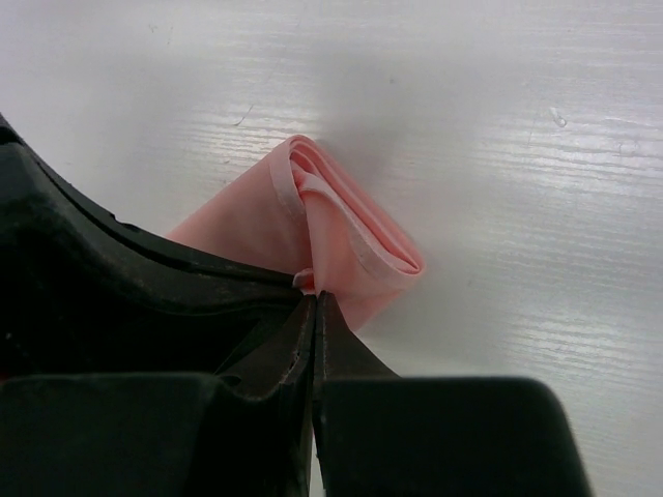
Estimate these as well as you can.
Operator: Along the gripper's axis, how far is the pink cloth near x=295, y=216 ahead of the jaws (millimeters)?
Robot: ~28 mm.
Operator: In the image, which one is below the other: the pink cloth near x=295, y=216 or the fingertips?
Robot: The fingertips.
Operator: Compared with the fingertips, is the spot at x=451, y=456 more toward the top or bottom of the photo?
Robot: Bottom.
